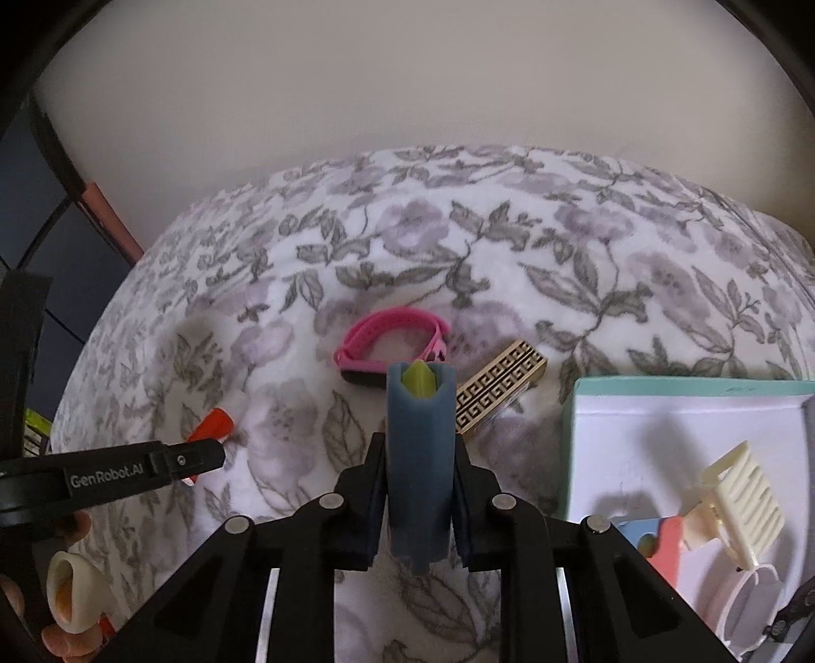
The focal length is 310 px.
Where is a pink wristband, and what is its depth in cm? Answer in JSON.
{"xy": [390, 343], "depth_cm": 19.4}
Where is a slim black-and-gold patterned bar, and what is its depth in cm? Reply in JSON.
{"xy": [497, 393], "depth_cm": 14.8}
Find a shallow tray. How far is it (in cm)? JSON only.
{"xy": [662, 389], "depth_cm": 11.5}
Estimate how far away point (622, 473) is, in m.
0.120
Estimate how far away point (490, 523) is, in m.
0.073
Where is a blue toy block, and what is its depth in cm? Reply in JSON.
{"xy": [419, 444], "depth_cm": 8.0}
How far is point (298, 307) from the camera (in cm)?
23.4
